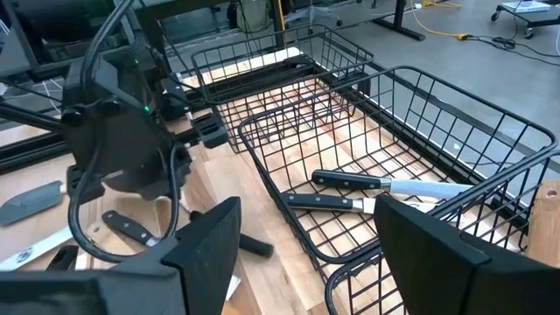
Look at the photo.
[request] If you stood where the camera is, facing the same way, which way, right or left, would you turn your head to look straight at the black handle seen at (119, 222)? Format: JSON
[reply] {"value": "left"}
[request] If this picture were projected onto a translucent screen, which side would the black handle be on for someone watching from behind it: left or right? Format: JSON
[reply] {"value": "right"}
